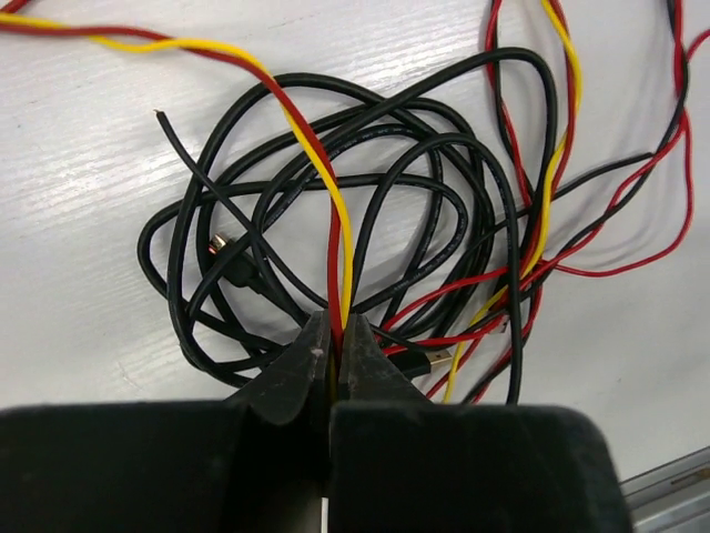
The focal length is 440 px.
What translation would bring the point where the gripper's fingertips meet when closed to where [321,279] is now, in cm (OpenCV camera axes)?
(-1.2, -1.3, 6.3)

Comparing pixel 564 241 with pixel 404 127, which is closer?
pixel 404 127

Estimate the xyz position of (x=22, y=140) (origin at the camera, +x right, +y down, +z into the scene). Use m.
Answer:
(-0.137, -0.054, 0.175)

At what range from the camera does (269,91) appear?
0.577 feet

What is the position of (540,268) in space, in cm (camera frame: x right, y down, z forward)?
(9.3, -0.2, 22.0)

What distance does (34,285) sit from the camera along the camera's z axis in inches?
7.50

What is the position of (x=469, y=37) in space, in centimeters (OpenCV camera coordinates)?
(5.0, -10.6, 19.4)

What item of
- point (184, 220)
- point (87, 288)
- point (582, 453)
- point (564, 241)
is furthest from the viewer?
point (564, 241)

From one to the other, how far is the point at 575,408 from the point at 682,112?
171 millimetres

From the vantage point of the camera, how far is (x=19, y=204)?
181 mm

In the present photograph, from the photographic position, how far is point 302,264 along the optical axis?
20.9 centimetres

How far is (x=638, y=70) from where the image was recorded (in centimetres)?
21.1

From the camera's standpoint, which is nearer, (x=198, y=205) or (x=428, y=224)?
(x=198, y=205)

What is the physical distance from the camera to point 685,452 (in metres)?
0.287

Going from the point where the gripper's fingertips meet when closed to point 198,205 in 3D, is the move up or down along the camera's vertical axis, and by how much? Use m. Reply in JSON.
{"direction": "up", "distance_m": 0.044}

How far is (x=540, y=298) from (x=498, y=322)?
0.028m

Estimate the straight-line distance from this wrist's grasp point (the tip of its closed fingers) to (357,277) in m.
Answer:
0.046

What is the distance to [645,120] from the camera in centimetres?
21.9

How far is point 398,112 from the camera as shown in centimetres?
18.8

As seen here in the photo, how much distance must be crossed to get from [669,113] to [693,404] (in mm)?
185

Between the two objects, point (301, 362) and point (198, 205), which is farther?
point (198, 205)

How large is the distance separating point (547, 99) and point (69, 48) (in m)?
0.205

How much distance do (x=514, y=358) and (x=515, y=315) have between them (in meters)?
0.022

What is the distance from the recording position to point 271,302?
0.691ft

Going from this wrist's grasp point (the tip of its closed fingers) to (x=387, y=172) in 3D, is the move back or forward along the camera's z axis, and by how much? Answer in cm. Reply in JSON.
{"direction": "forward", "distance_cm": 3.8}

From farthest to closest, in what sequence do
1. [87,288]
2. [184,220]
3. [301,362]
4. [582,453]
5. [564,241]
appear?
[564,241] > [87,288] > [184,220] > [301,362] > [582,453]

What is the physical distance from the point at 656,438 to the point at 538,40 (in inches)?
10.03
